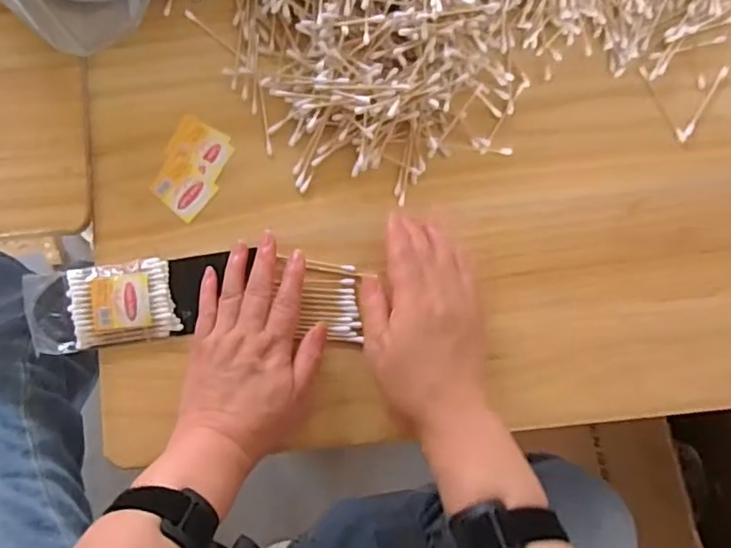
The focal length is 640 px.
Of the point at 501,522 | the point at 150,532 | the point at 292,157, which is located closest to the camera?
the point at 150,532

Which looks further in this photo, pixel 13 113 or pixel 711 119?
pixel 711 119

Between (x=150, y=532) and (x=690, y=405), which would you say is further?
(x=690, y=405)

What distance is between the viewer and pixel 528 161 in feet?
1.822

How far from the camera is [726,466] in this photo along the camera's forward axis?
0.769 meters

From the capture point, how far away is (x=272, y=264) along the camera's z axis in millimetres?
478

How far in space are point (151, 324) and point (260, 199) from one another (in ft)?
0.433

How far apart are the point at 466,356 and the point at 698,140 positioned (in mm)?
292

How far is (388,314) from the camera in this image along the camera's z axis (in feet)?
1.506

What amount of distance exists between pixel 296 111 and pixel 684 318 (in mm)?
339

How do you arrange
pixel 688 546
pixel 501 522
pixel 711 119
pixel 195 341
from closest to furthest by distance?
pixel 501 522 < pixel 195 341 < pixel 711 119 < pixel 688 546

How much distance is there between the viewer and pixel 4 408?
1.554 ft

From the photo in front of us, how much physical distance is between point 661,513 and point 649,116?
37.6 cm

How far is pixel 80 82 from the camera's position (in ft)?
1.594

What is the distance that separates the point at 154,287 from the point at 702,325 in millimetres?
421

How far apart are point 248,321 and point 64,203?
0.176 metres

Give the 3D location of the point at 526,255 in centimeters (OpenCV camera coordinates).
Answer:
(11.8, -1.4, 53.0)

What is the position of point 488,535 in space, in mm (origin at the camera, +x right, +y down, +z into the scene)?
(67, 152, 392)

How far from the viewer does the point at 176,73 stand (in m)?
0.508

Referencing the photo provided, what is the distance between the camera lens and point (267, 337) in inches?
17.73

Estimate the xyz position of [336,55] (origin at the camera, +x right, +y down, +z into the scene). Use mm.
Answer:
(-27, -170, 505)

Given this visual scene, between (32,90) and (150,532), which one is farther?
(32,90)

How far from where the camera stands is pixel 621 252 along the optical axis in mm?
547
